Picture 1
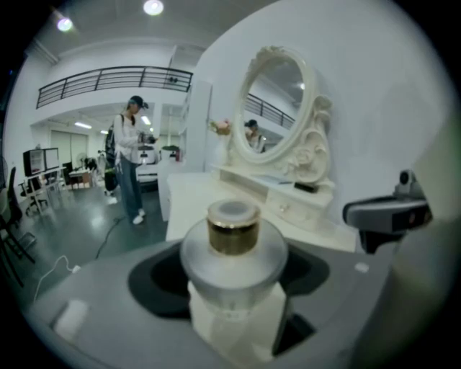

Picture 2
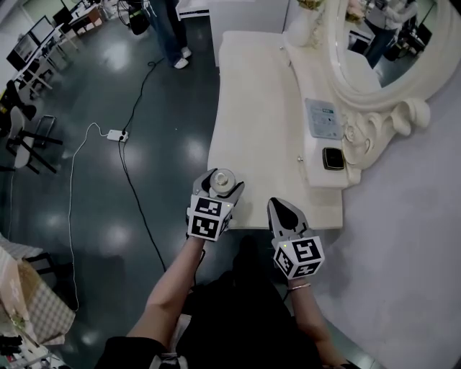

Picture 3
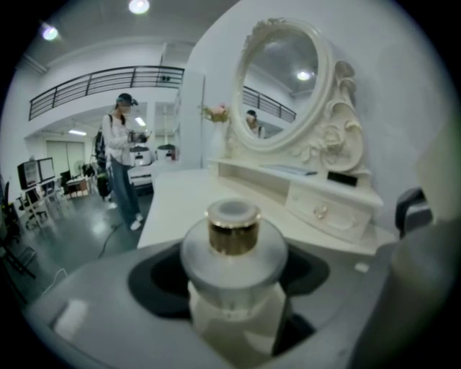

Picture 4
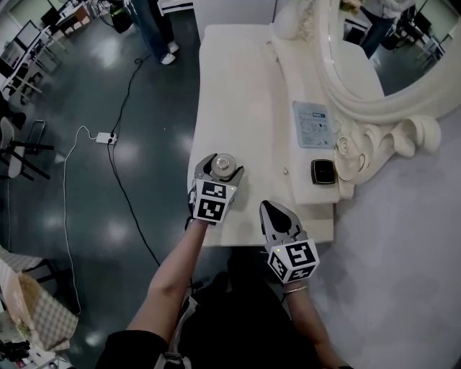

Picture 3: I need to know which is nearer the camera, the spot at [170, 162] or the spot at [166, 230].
spot at [166, 230]

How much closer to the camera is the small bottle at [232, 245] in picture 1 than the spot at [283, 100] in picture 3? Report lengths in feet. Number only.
11.2

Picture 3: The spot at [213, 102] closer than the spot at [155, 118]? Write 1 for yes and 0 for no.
1

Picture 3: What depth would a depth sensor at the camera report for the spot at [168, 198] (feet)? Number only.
1.0

